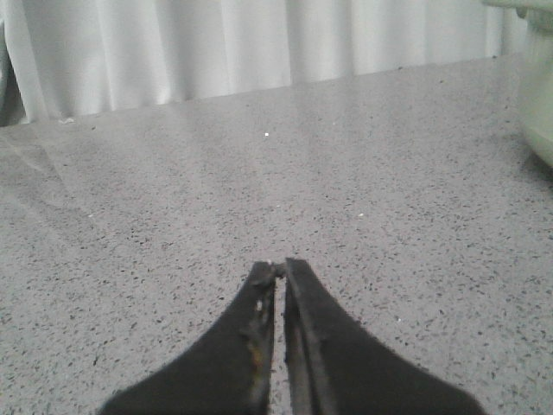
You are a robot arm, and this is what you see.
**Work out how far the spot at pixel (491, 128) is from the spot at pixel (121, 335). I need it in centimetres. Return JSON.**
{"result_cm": 34.6}

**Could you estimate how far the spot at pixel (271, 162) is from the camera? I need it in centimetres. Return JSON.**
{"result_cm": 40.4}

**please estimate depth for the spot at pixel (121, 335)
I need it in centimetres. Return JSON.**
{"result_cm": 22.5}

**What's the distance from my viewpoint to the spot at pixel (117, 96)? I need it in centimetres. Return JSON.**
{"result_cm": 68.4}

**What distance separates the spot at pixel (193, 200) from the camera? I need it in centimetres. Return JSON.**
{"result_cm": 35.6}

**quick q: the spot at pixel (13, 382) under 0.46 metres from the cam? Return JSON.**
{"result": true}

